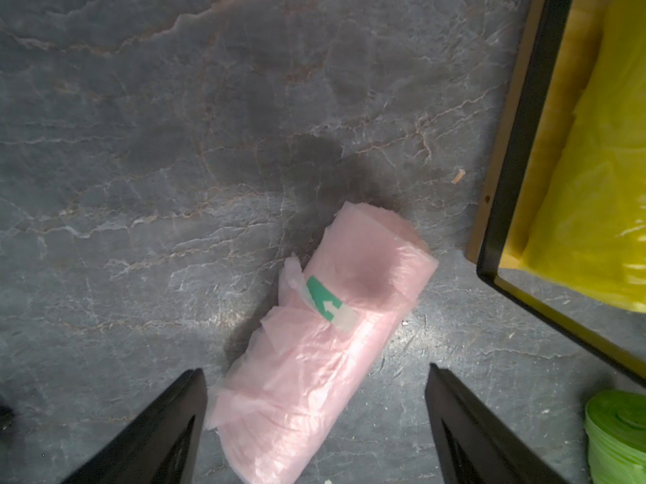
If the pink roll at (280, 399) were spun around to face directly away from the green roll at (624, 457), which side of the picture would it be facing, right or left?
Answer:
left
Keeping the green roll at (624, 457) visible while masking the pink roll at (280, 399), from which side of the image should a card slide in: left or right?
Answer:
left
